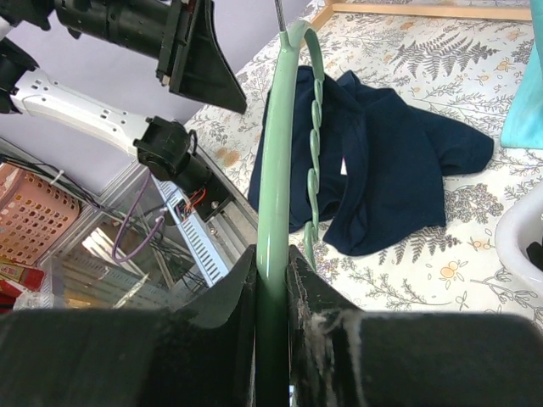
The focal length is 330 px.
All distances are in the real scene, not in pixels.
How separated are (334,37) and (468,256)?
1.763ft

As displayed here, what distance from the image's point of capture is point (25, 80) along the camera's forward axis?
0.494 m

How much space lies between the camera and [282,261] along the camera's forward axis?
11.5 centimetres

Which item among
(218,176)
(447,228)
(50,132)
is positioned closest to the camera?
(447,228)

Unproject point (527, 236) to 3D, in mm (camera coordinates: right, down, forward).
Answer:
(191, 22, 247)

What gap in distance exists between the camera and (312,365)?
5.6cm

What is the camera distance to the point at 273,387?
98 millimetres

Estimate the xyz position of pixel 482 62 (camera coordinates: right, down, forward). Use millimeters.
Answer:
(295, -206, 466)

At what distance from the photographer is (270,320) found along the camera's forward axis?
10.5 centimetres

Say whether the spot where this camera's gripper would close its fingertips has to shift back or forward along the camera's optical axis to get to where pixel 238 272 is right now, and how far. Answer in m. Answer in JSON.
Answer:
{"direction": "back", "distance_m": 0.044}

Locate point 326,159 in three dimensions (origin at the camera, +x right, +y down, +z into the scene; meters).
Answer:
(0.065, -0.059, 0.415)

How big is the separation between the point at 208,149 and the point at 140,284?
644mm

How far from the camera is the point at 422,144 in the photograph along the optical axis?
40.2 cm

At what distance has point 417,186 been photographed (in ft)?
1.277

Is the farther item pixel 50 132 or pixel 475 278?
pixel 50 132

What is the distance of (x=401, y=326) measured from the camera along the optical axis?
0.109 feet

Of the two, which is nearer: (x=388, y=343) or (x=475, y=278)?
(x=388, y=343)

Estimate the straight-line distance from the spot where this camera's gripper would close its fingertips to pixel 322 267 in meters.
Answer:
0.293

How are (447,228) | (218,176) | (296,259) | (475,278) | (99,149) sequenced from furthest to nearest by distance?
(99,149) > (218,176) > (447,228) > (475,278) > (296,259)

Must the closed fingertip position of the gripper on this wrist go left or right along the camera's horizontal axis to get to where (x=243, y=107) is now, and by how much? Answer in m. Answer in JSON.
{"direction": "left", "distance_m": 0.034}

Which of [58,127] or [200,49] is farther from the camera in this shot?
[58,127]

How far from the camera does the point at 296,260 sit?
0.117 m

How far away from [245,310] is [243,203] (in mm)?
501

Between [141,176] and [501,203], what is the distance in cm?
77.4

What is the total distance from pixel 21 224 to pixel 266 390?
2.999 feet

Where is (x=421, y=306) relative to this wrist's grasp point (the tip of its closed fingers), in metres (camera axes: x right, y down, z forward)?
(0.154, 0.085, 0.196)

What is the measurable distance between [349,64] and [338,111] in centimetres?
25.9
